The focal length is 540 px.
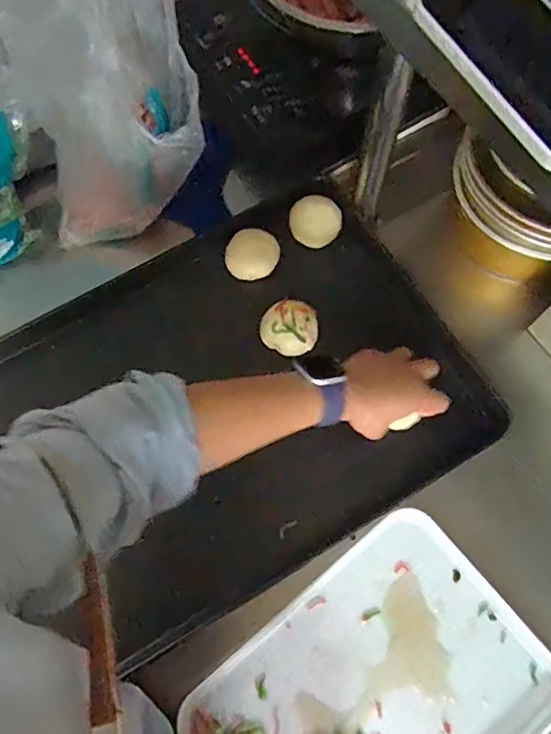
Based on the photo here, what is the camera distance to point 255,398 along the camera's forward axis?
0.45 meters

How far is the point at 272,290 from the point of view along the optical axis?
68.4cm

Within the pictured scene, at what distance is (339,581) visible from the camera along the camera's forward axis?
562 millimetres

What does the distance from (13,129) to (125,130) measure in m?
0.18

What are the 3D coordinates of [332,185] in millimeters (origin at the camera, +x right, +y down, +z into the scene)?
(77, -247, 736)

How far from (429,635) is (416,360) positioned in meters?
0.28

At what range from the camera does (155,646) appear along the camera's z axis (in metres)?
0.53

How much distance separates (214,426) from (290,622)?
251 mm

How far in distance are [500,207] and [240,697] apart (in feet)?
1.94

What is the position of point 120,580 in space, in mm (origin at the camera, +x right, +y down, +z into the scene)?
(-158, 217, 553)

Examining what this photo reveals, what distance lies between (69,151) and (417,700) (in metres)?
0.67

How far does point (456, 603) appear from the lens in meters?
0.56

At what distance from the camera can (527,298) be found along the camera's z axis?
671 mm

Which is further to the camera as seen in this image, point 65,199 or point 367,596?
point 65,199

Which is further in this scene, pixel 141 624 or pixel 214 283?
pixel 214 283

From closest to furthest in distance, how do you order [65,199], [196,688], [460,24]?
[460,24] → [196,688] → [65,199]

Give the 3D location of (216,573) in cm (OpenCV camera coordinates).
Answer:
(-6.2, 21.9, 57.4)

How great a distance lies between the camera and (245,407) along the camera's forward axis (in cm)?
44.6

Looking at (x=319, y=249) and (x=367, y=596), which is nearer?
(x=367, y=596)

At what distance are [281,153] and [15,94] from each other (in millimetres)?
308

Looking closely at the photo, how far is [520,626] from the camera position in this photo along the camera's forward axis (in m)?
0.54

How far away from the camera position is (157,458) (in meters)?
0.36

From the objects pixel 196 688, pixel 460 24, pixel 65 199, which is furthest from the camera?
pixel 65 199
